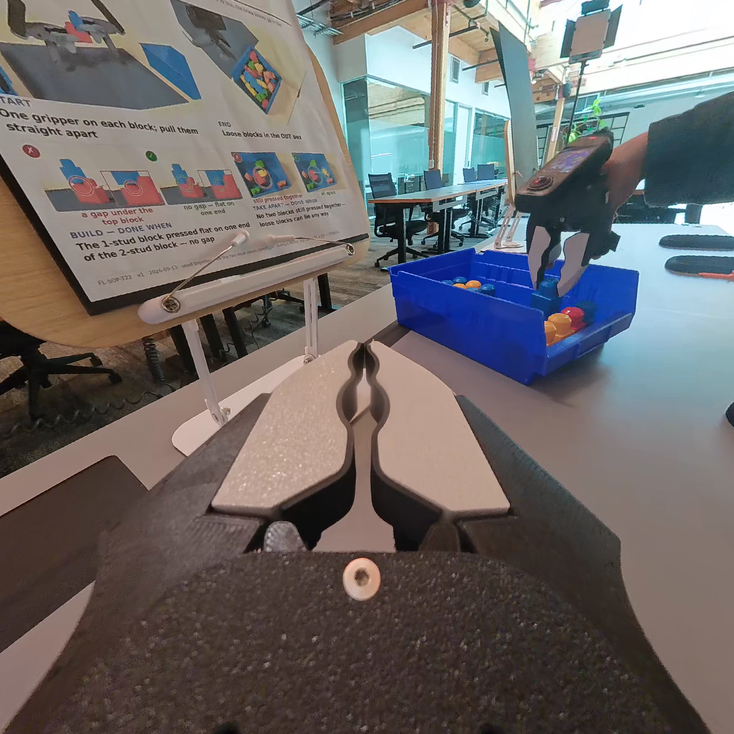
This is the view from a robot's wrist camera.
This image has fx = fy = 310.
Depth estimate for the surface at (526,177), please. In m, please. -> 1.009 m
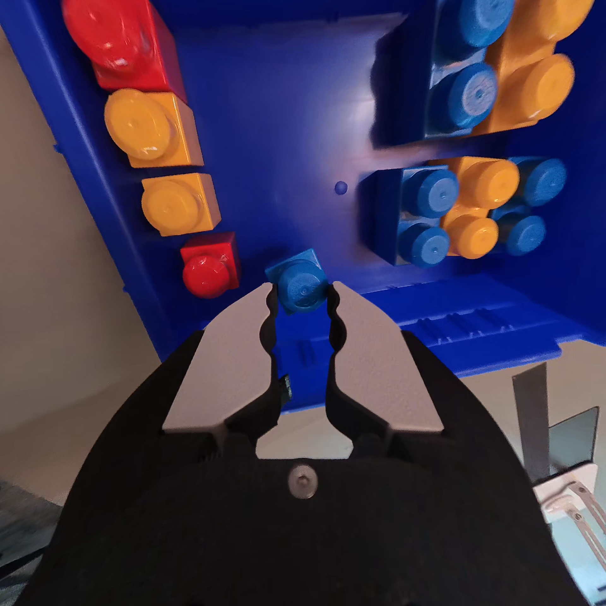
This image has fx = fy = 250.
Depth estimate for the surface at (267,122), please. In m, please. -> 0.167 m
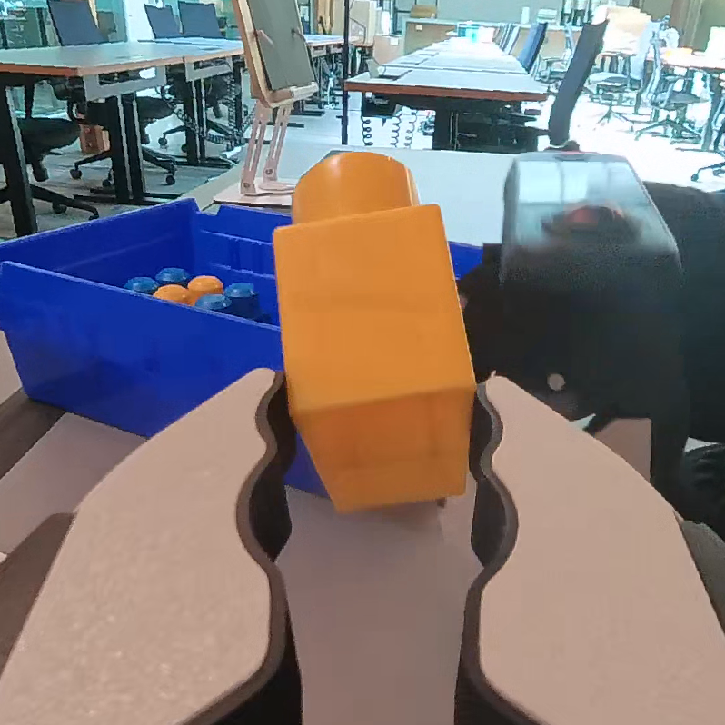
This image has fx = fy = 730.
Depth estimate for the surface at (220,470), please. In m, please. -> 0.099 m
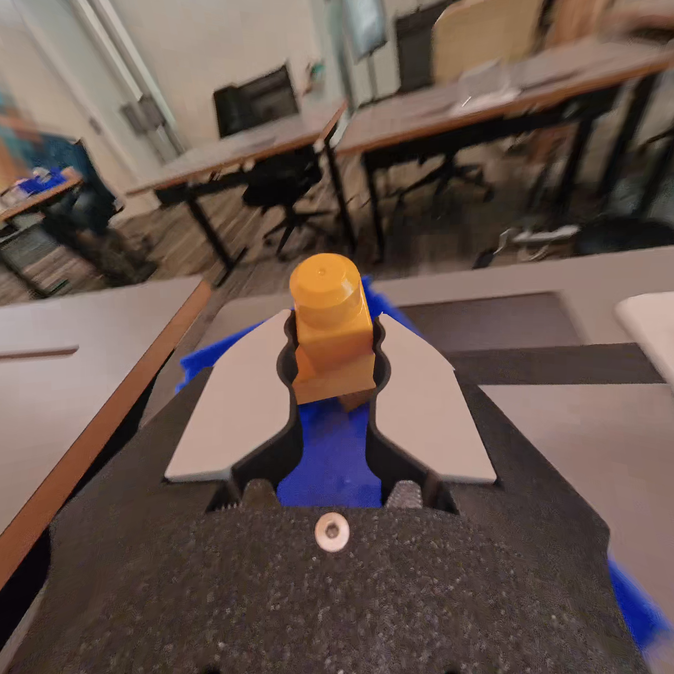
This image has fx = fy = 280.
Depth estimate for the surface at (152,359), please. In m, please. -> 0.396 m
